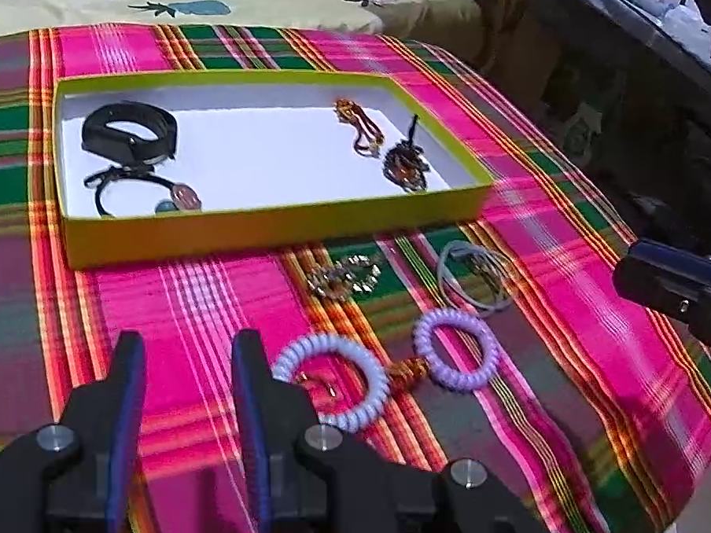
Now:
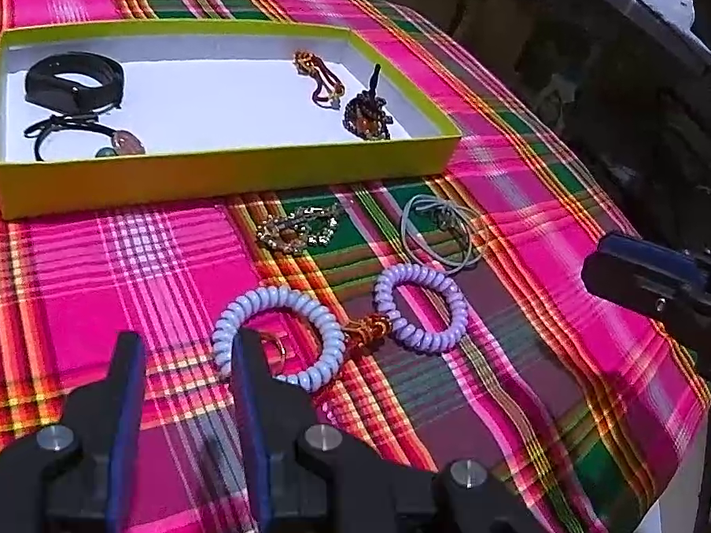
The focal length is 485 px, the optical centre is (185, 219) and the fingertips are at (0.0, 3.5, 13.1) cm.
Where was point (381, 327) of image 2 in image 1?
[420, 368]
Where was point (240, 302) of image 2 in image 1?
[293, 347]
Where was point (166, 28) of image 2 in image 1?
[214, 78]
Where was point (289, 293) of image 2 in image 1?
[337, 339]
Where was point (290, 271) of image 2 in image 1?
[337, 317]
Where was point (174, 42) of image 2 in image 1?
[222, 92]
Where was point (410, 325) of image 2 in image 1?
[446, 366]
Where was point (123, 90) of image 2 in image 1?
[177, 141]
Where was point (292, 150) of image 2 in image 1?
[338, 205]
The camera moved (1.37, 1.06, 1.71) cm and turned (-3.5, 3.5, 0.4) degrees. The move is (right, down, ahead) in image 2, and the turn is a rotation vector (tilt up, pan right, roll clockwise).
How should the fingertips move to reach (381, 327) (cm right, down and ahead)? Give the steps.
Match in image 1: (420, 368)
Lens distortion: too large to triangulate
Estimated depth ≈ 18.7 cm
Right of the camera ≈ 8.2 cm
Down from the camera ≈ 4.5 cm
From the fingertips = (right, down, depth) - fingertips = (8.2, 4.5, 18.7) - (0.0, 3.5, 13.1) = (8.2, 1.0, 5.6) cm
Between the fingers? no
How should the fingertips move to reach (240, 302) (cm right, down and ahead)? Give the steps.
Match in image 1: (293, 347)
Lens distortion: too large to triangulate
Estimated depth ≈ 19.7 cm
Right of the camera = (x - centre x) * depth / focal length = (240 - 185) * 19.7 / 485 = 2.2 cm
Down from the camera = (y - centre y) * depth / focal length = (302 - 219) * 19.7 / 485 = 3.4 cm
From the fingertips = (right, down, depth) - fingertips = (2.2, 3.4, 19.7) - (0.0, 3.5, 13.1) = (2.2, -0.1, 6.6) cm
Between the fingers? no
